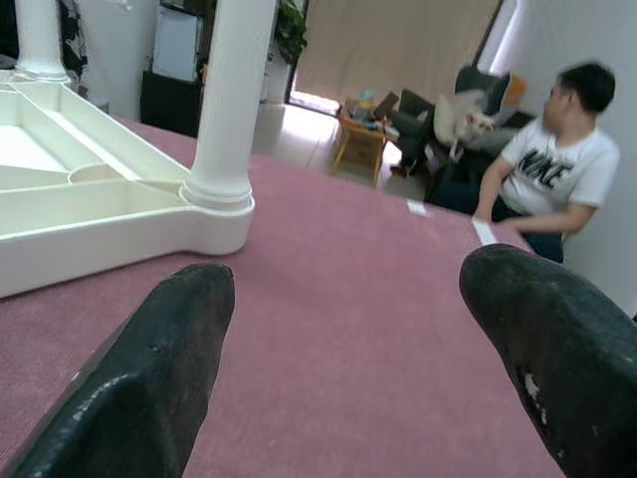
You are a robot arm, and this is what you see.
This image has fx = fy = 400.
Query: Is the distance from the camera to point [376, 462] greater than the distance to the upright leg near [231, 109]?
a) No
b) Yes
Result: a)
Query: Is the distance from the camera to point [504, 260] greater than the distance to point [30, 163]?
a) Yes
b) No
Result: b)
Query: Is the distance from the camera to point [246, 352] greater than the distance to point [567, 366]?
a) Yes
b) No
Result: a)
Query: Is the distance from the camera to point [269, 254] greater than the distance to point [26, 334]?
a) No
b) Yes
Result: b)
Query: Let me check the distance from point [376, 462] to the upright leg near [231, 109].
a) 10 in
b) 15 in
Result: a)
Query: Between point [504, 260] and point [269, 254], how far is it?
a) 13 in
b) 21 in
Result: a)
